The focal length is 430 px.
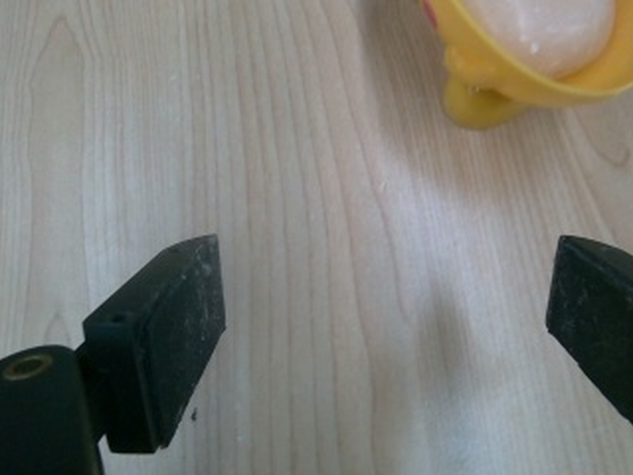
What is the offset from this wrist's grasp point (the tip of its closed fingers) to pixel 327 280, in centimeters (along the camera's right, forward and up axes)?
(-1.4, 4.9, -0.9)

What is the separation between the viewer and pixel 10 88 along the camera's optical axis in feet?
0.623

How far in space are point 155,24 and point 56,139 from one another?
6.4 cm

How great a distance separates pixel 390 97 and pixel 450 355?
0.103 metres

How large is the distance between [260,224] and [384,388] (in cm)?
7.6

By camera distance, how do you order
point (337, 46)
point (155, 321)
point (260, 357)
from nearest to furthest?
point (155, 321), point (260, 357), point (337, 46)

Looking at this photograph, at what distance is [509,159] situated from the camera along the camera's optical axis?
0.164 metres

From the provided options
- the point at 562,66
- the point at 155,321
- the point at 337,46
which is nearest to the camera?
the point at 155,321

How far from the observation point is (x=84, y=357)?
0.224ft

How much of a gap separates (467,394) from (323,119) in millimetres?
118

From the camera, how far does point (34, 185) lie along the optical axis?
0.179m

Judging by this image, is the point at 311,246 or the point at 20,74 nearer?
the point at 311,246

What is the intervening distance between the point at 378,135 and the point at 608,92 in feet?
0.266

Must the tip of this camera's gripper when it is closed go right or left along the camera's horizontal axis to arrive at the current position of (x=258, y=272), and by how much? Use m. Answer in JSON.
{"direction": "left", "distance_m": 0.040}

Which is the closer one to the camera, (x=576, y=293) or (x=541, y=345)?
(x=576, y=293)

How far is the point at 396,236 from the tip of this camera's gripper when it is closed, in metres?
0.052

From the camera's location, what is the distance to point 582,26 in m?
0.130

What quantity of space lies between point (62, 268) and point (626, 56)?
0.209 meters

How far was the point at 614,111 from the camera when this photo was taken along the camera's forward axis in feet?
0.537

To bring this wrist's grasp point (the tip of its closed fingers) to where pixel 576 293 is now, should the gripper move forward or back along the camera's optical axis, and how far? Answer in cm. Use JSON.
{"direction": "back", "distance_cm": 2.9}

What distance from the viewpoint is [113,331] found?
0.215 feet

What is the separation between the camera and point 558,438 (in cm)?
14.1

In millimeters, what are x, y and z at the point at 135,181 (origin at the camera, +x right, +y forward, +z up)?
(-71, 175, 22)

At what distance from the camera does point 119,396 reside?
0.069 metres

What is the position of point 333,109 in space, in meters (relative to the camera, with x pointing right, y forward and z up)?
(0.007, 0.174, 0.052)

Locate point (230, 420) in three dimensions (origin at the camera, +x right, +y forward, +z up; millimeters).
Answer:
(-30, 153, -64)

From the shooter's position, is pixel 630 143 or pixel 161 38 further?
pixel 161 38
